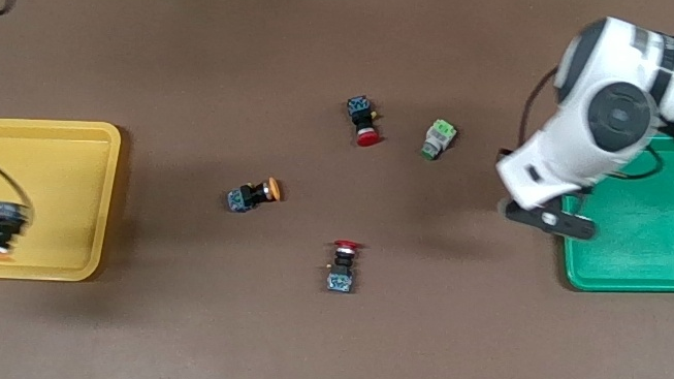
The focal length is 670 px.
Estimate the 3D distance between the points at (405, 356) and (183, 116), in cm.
54.6
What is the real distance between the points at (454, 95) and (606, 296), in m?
0.406
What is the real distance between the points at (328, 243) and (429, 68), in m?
0.354
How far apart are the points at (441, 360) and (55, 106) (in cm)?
77.8
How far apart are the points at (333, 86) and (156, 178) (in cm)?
33.6
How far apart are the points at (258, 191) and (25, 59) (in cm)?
50.6
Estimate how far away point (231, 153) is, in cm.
113.1
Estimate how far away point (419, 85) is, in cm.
116.8
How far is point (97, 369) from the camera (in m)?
1.012
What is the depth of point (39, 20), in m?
1.229
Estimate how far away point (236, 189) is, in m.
1.090
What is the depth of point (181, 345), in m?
1.023
